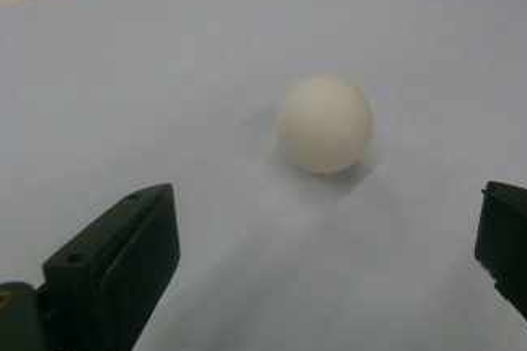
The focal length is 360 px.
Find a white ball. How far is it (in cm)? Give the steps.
Pixel: (323, 124)
Edges: (323, 75), (323, 172)
Size in pixels = 172 - 75 = 97 px
Physical size ≈ 3.8 cm
Depth = focal length × physical size / size in pixels = 360 × 3.8 / 97 = 14.1 cm
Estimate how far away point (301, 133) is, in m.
0.136
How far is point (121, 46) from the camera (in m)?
0.194
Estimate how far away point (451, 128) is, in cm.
18.6
